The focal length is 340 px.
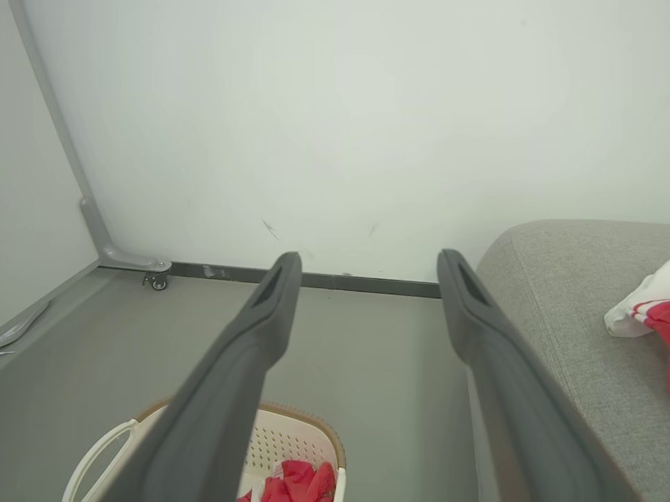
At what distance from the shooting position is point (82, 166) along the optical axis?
0.880 meters

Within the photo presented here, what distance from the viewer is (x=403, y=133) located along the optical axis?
0.663m

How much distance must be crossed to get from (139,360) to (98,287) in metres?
0.353

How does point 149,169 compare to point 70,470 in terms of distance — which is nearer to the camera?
point 70,470

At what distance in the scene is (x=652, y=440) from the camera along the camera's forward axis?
0.203m

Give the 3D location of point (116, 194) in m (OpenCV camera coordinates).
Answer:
(-0.554, -0.146, 0.904)

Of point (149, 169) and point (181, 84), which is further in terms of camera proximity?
point (149, 169)

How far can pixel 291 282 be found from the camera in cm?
9.7

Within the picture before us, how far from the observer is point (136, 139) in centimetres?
81.3

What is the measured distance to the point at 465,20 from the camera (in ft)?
1.765

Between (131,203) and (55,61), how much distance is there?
342 mm

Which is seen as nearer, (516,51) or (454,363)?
(516,51)

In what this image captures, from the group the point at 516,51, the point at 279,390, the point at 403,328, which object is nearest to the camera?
the point at 516,51

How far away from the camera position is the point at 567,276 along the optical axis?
344 mm

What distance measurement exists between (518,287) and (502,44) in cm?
41.4

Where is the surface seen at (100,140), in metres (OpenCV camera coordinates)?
(-0.552, -0.262, 0.834)

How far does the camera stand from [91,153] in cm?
85.8

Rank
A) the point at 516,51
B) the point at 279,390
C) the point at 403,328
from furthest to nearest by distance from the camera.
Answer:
1. the point at 403,328
2. the point at 279,390
3. the point at 516,51

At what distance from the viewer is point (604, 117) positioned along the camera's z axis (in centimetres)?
55.6

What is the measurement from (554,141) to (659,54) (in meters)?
0.185

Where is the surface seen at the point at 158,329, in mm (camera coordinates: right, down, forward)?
(-410, 184, 829)

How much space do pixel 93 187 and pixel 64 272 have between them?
22.4 centimetres

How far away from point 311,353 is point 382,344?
0.505ft
